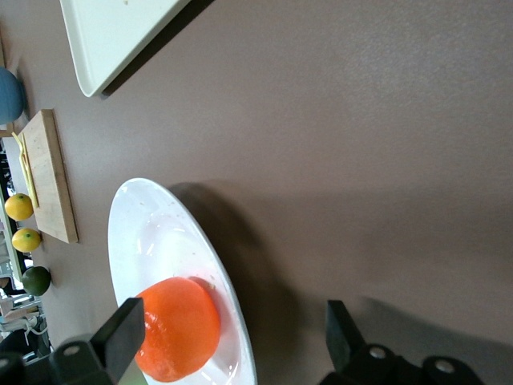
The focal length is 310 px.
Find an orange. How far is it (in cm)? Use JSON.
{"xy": [182, 324], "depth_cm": 20.7}
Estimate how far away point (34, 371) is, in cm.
10.2
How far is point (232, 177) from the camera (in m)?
0.211
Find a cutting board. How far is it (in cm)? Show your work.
Location: (54, 212)
Endpoints: (34, 116), (58, 238)
Apparent size = sqrt((58 - 34)**2 + (238 - 116)**2) = 124 px
True size ~ 23.6 cm
Distance = focal length * true size / apparent size = 310 * 23.6 / 124 = 59.0 cm
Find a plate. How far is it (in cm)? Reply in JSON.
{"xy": [157, 242], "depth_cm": 28.1}
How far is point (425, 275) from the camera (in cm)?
13.0
